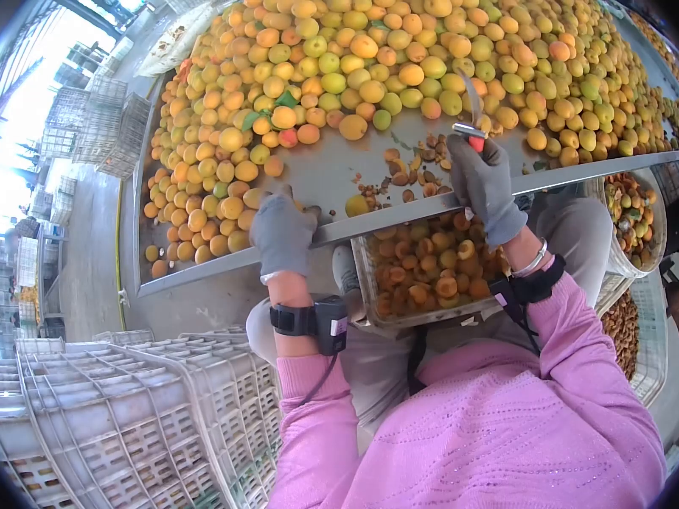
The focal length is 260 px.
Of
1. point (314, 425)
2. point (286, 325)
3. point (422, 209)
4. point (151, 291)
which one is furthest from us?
point (151, 291)

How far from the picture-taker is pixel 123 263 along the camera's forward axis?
48.08 inches

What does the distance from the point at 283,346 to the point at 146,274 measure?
46.9cm

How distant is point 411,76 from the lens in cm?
36.7

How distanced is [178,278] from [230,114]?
1.153ft

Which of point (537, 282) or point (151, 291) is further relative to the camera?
point (151, 291)

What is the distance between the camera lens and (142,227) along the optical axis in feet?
1.724

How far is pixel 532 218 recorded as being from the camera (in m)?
0.480

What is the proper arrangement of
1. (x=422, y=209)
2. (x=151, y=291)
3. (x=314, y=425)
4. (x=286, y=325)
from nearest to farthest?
(x=314, y=425)
(x=286, y=325)
(x=422, y=209)
(x=151, y=291)

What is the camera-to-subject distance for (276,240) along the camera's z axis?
1.026 feet

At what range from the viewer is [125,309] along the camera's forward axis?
3.789 ft

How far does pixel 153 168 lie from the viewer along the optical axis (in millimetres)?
561

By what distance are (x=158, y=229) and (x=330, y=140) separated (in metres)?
0.485

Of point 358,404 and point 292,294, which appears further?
point 358,404

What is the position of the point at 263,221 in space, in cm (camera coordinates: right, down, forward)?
(-10.0, -4.4, 33.2)

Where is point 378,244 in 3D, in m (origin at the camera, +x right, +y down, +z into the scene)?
(0.091, -0.023, 0.604)

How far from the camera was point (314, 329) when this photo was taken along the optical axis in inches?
11.68

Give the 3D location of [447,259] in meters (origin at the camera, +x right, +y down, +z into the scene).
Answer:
(0.227, 0.010, 0.516)

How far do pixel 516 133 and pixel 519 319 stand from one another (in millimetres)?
323

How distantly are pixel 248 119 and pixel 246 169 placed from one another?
10.0 cm

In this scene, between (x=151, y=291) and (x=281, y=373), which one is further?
(x=151, y=291)

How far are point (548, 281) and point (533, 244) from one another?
51 millimetres

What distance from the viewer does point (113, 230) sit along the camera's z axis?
4.137 feet
